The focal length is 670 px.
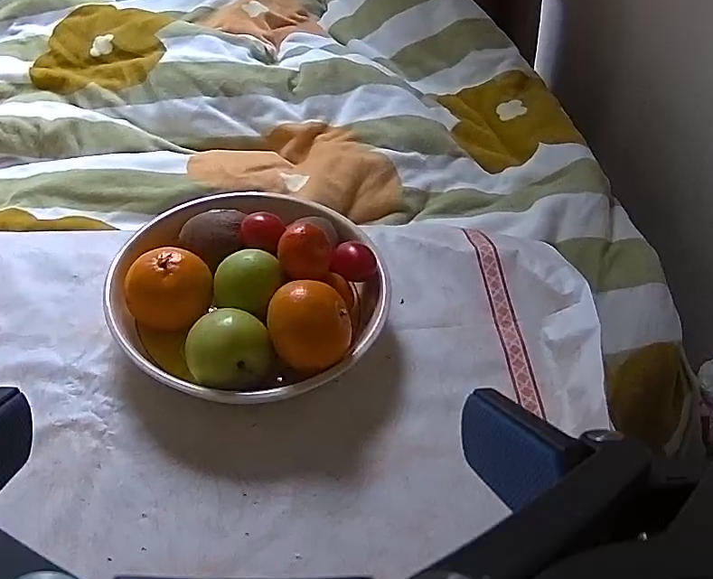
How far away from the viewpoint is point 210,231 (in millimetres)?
488

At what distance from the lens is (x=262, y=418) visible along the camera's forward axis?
16.95 inches

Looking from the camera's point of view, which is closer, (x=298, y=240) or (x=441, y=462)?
(x=441, y=462)

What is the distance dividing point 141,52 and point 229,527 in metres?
0.88

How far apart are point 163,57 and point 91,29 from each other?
19.3 cm

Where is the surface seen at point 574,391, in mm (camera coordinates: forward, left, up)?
(450, -153, -72)

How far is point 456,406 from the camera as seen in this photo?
1.476 ft

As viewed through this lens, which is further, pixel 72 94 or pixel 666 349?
pixel 72 94

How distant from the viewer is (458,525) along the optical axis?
38.9cm

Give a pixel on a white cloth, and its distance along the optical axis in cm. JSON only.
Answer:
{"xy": [51, 403], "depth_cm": 41.8}

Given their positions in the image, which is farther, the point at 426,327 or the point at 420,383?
the point at 426,327

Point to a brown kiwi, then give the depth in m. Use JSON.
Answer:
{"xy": [214, 231], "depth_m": 0.486}

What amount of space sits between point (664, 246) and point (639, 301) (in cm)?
43.0

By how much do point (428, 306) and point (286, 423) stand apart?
147 mm

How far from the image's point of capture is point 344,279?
473 mm

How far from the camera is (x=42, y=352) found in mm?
446

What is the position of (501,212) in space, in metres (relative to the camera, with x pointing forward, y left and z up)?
(0.845, -0.186, 0.095)

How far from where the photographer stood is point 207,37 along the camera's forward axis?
1.04m

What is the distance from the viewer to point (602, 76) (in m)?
1.26
